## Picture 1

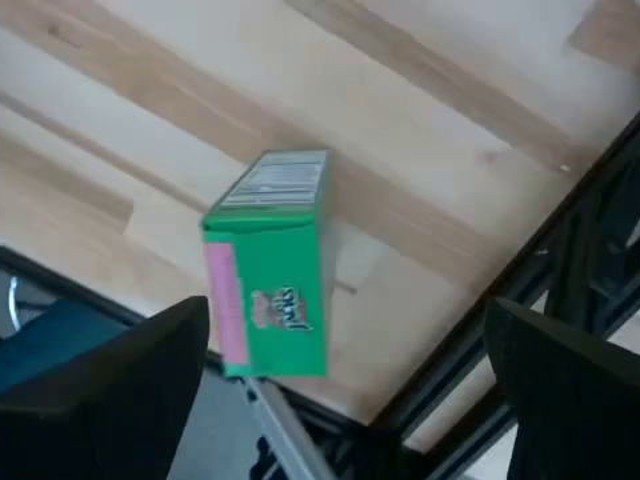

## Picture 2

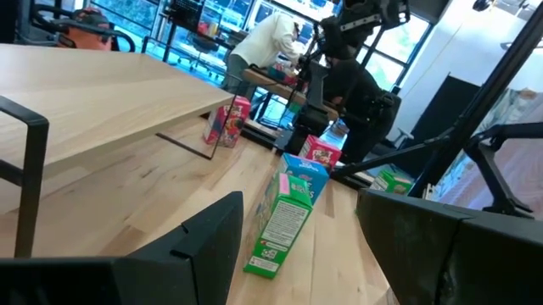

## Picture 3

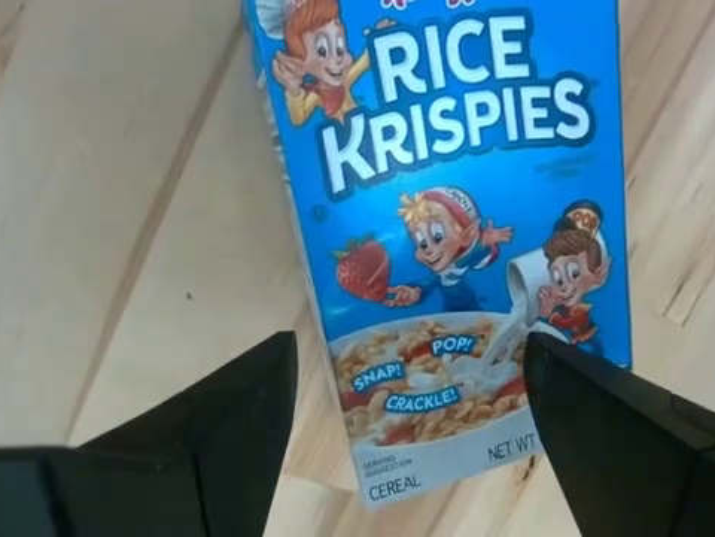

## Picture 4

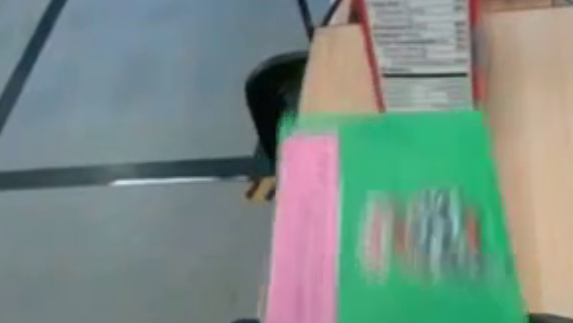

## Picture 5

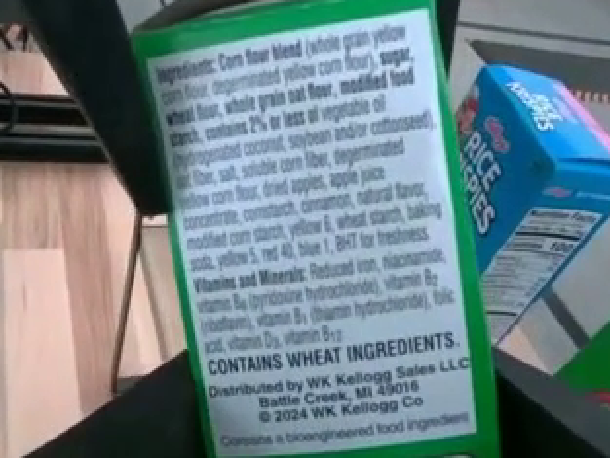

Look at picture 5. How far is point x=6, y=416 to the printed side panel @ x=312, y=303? ~0.364m.
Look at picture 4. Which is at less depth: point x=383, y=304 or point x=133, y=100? Point x=383, y=304.
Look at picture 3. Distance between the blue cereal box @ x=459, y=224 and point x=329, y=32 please ~0.045m.
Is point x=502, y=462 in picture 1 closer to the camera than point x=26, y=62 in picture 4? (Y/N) Y.
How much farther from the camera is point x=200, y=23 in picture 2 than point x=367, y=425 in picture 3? 4.028m.
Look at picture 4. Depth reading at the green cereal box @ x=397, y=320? ~0.094m.
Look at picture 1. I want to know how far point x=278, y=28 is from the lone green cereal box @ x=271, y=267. ~0.150m.
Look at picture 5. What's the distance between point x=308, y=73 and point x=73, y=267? ~0.437m.
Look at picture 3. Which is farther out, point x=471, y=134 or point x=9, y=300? Point x=9, y=300.
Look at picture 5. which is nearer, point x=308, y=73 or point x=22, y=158 Point x=308, y=73.
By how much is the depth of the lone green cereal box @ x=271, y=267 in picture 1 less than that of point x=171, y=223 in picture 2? 0.219m.
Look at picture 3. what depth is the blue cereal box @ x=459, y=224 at ~0.100m.
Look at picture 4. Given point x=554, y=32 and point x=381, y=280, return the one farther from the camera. Point x=554, y=32.
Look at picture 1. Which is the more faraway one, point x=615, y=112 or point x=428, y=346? Point x=428, y=346.
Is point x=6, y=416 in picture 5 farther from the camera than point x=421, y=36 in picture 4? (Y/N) Y.
